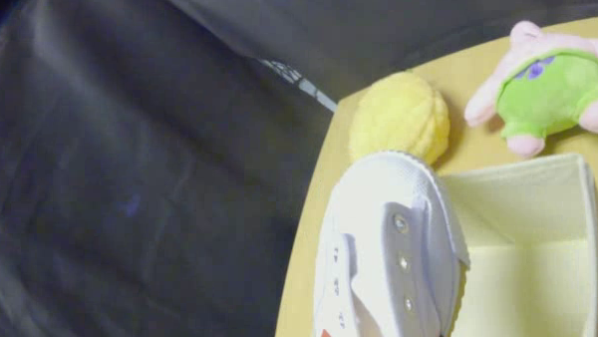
1. I want to know how far the spot at pixel (x=260, y=237) is from the camera. I need it in mm. Just the number.
740
2. Now determine: the spot at pixel (x=425, y=76) or the spot at pixel (x=584, y=68), which is farther from the camera?
spot at pixel (x=425, y=76)
3. Is the distance from the camera to the spot at pixel (x=305, y=94) smaller than the distance from the camera to the spot at pixel (x=449, y=38)?
no
4. What's the distance to the spot at pixel (x=166, y=236) from the camera position (mm)? Just the number.
629
5. Quick one: depth of the spot at pixel (x=235, y=311) (mm)? Just the number.
644
6. How far do you reckon the spot at pixel (x=260, y=237) is from the spot at pixel (x=584, y=68) (mm)? Just the number.
700
